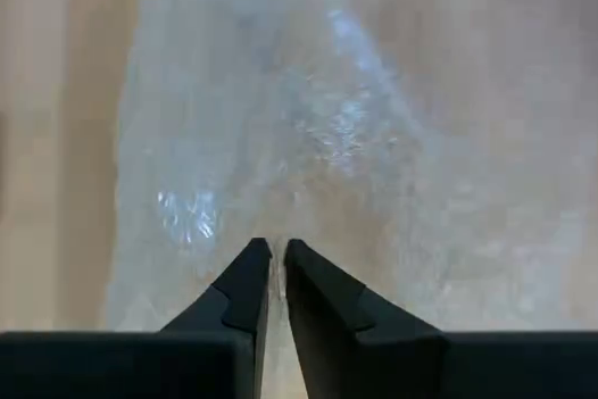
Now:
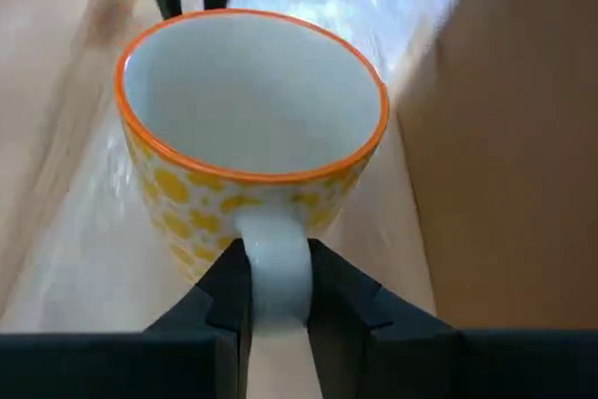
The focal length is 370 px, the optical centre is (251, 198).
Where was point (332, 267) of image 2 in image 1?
on the gripper
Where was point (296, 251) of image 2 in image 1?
moved
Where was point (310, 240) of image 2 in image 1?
on the gripper
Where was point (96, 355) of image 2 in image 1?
on the gripper
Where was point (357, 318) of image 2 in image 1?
on the gripper
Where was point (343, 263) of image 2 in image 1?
on the gripper
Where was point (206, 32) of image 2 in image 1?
out of view
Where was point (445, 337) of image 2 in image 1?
on the gripper
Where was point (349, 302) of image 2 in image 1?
on the gripper
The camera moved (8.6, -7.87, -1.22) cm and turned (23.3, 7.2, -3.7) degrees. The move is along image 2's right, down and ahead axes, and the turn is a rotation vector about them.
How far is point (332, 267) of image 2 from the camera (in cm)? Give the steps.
In image 1: it moves with the camera, so can't triangulate
Depth by eye ≈ 8.4 cm
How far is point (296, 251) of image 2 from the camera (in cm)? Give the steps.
In image 1: it moved, so can't triangulate
Depth by eye ≈ 8.9 cm
